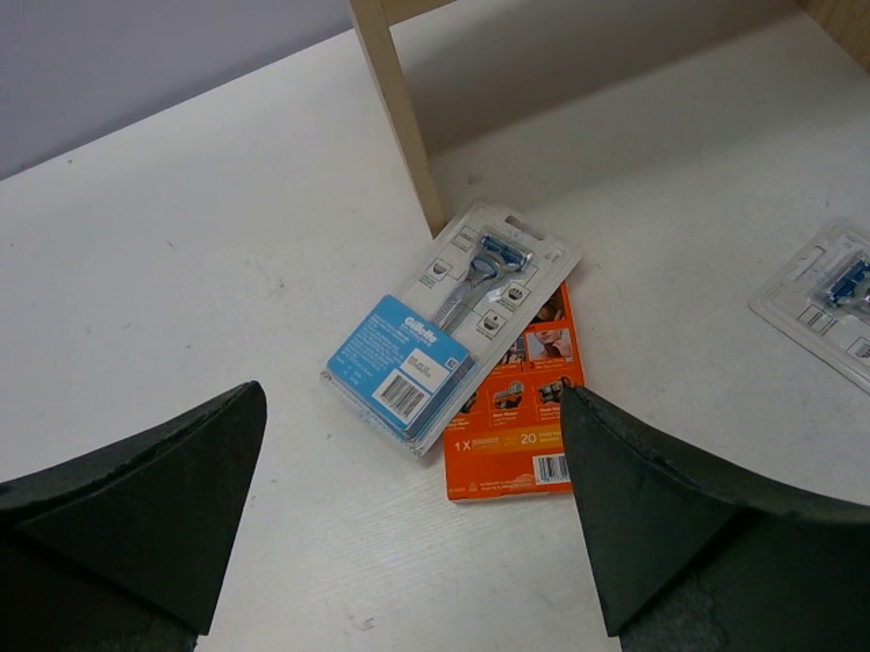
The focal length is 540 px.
1. Does the orange box seen at 503,440 lie on the left-hand or right-hand side of the gripper?
right
2. Could you estimate how far the orange box seen at 503,440 is from the camera?
351 mm
